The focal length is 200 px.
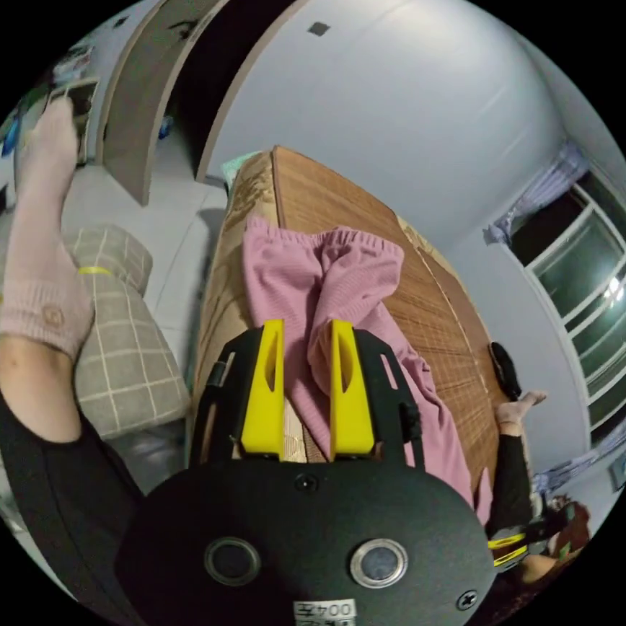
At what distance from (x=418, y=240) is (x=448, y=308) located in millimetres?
643

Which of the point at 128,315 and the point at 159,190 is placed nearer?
the point at 128,315

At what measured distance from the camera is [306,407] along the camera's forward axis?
0.761 ft

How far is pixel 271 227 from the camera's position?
36.7cm

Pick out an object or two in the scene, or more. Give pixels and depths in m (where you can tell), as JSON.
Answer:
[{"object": "pants", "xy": [332, 289]}, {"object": "window", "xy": [591, 289]}, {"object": "grey checked cushion", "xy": [128, 347], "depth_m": 0.190}, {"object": "pale pink sock", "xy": [41, 246]}]

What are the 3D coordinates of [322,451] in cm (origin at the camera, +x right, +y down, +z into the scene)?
(1.2, 16.3, 20.6)

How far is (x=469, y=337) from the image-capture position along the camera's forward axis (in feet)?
2.674

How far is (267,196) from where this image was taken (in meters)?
0.484

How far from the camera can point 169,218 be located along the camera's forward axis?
42.08 inches

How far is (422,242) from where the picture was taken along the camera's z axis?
1300mm

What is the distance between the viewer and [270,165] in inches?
25.09

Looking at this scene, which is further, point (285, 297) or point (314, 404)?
point (285, 297)

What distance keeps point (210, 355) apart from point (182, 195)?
1.608m

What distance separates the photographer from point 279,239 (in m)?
0.362

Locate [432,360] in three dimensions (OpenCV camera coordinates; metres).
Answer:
(0.319, 0.121, 0.478)

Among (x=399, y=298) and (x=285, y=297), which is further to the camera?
(x=399, y=298)

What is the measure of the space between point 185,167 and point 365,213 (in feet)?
6.005

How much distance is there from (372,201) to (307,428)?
3.914 ft
